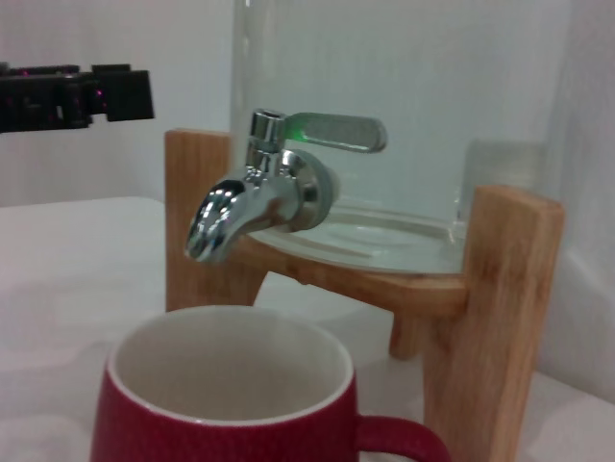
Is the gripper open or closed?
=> It cannot be determined from this view.
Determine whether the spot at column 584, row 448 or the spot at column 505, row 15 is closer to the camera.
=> The spot at column 505, row 15
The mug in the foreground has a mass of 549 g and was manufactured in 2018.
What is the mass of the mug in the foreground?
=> 549 g
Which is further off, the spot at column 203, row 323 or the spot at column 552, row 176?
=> The spot at column 552, row 176
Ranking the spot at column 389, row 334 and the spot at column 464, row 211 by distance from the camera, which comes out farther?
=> The spot at column 389, row 334
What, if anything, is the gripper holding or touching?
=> Nothing visible.
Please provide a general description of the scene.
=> A transparent dispenser with a shiny metal spigot rests on a wooden stand upon a white surface. A red mug with a pale interior stands in the foreground near the spigot. A black mechanical part extends into view from the left, and the background is plain and pale.
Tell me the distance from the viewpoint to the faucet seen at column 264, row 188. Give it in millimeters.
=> 213 mm
